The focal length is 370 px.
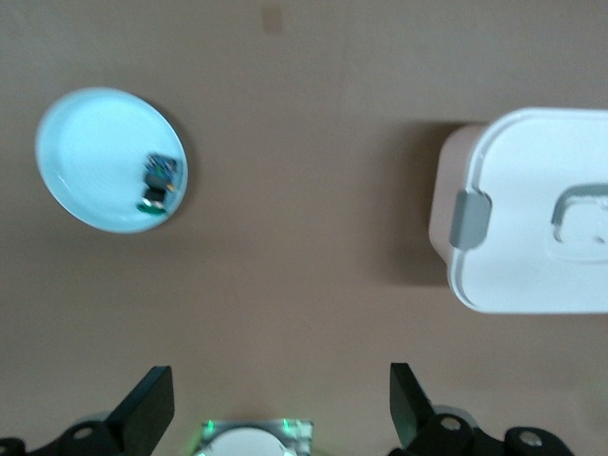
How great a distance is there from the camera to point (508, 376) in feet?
2.22

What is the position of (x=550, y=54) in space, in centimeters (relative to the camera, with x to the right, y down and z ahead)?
(33.3, -24.3, 49.8)

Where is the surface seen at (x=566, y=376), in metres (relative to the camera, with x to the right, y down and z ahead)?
(0.490, 0.273, 0.689)

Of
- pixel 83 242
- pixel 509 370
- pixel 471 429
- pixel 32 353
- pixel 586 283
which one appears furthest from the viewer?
pixel 509 370

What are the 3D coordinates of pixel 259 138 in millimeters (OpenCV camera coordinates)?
(-64, -128, 502)

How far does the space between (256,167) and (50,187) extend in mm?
273

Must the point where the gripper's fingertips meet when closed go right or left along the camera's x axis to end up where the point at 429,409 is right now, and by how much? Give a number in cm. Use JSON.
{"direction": "right", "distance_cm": 4.9}

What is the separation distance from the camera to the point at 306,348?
617 millimetres

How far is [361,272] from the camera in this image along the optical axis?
58.0 cm

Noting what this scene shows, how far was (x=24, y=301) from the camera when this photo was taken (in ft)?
1.80

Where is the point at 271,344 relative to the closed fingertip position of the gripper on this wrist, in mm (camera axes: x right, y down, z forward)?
(-49, 123, 444)

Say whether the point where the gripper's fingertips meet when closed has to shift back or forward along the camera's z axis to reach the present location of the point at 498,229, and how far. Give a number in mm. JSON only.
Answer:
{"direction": "forward", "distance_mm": 243}

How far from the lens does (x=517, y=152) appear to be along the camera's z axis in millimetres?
380

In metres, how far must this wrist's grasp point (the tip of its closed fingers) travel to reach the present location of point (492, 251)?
0.34

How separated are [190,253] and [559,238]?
0.48 metres

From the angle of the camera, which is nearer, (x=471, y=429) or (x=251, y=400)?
(x=471, y=429)

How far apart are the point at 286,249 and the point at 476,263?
0.26m

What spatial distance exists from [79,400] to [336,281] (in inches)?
18.74

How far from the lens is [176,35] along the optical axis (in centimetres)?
45.4

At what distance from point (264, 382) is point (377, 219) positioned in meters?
0.34

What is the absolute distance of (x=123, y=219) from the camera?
516mm

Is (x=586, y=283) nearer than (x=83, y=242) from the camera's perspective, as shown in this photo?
Yes

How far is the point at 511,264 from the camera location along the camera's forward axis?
1.391 ft

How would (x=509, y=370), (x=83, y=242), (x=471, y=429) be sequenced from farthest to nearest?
(x=509, y=370) > (x=83, y=242) > (x=471, y=429)

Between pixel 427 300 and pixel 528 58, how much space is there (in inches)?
15.03

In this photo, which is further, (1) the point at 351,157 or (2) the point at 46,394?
(2) the point at 46,394

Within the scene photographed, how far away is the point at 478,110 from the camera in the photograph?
1.688 feet
